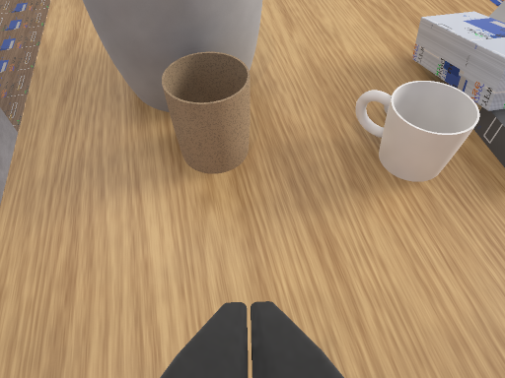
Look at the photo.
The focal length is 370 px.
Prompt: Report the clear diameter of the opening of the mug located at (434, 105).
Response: Approximately 67mm.

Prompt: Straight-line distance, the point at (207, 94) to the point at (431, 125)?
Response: Approximately 218mm.

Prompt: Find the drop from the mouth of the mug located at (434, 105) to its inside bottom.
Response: Approximately 59mm.

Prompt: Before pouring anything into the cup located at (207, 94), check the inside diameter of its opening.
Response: Approximately 69mm.

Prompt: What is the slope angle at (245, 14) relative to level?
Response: Approximately 86°.

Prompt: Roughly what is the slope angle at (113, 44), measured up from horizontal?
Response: Approximately 83°.

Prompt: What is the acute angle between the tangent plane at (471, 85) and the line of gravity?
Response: Approximately 0°.

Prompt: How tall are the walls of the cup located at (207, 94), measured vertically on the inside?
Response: Approximately 79mm.

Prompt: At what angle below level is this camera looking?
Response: Approximately 52°.

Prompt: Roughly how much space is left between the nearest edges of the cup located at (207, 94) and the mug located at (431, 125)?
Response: Approximately 102mm.

